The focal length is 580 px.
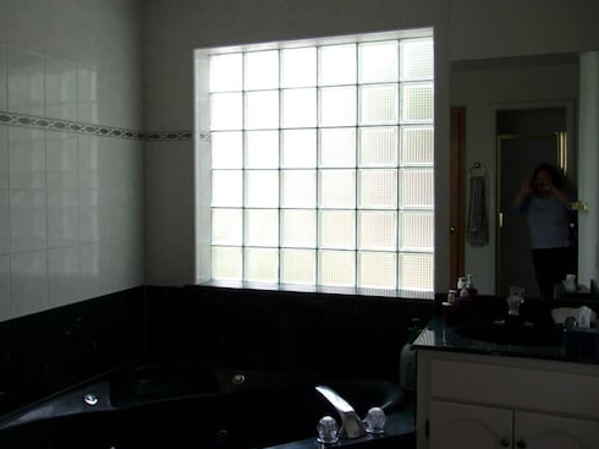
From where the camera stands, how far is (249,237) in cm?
313

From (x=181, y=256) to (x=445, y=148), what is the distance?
4.78 feet

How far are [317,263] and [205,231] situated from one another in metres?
0.63

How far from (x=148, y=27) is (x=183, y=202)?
0.96m

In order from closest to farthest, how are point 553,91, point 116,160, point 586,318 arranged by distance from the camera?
1. point 586,318
2. point 553,91
3. point 116,160

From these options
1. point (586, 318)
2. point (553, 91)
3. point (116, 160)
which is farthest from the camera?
point (116, 160)

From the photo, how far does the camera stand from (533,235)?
2535mm

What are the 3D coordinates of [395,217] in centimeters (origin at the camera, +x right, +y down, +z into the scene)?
(47, -4, 284)

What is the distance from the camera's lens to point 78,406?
95.2 inches

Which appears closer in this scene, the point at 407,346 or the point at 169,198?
the point at 407,346

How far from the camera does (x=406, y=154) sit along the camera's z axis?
2.80 m

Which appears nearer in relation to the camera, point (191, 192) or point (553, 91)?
point (553, 91)

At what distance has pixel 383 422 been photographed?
6.99ft

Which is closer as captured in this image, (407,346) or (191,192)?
(407,346)

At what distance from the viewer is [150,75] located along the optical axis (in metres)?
3.09

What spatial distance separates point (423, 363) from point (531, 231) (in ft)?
2.65

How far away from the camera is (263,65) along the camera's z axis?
10.0 feet

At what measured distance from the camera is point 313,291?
2.82m

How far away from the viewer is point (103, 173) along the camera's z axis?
2814 millimetres

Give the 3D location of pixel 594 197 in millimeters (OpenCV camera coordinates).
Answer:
(1202, -110, 2378)

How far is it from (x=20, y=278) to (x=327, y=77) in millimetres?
1693

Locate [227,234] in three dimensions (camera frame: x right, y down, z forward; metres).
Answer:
(-0.39, 0.05, 3.17)

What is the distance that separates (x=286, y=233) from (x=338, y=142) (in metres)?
0.54
